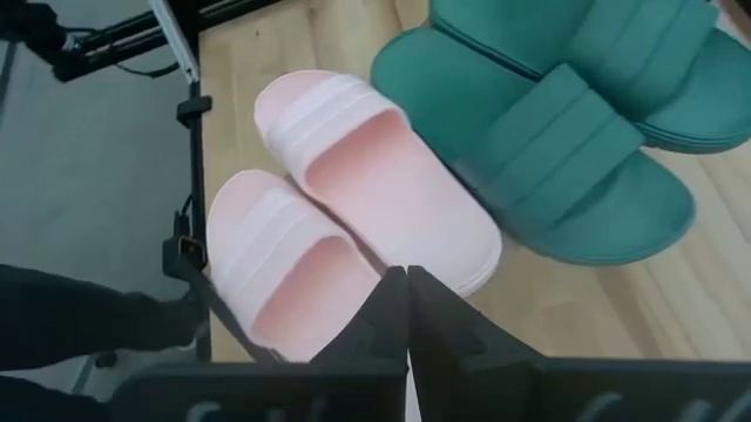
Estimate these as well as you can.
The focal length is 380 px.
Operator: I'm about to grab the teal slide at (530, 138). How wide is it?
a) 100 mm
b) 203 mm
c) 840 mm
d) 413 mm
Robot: a)
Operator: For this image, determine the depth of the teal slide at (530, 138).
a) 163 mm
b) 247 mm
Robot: b)
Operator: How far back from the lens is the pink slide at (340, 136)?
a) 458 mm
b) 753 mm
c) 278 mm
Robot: c)
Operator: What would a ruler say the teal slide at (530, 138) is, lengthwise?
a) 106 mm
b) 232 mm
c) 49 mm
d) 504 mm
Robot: b)
